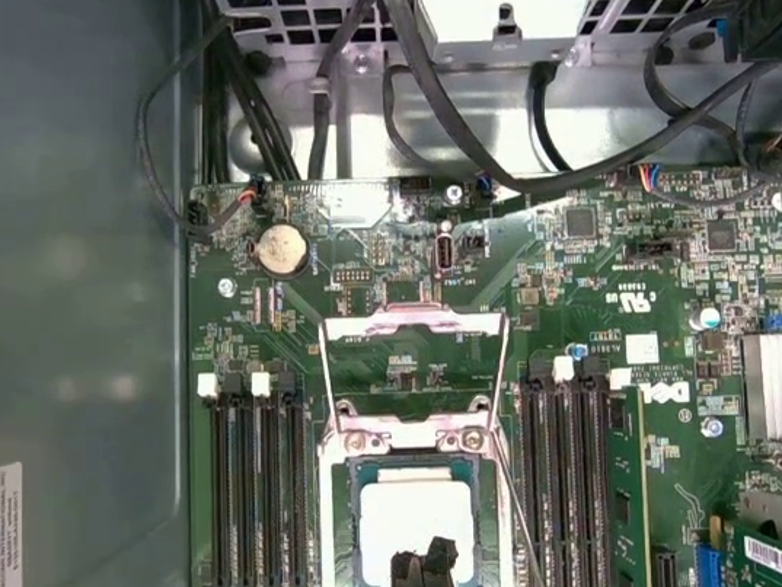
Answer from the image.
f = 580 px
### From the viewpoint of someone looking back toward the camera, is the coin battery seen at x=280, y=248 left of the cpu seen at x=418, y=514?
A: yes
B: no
B

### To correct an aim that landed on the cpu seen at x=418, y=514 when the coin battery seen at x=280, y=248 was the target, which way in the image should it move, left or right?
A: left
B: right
A

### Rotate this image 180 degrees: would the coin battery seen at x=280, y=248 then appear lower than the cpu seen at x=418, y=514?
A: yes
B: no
A

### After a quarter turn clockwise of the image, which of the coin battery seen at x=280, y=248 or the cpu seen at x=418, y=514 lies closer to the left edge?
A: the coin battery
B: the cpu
B

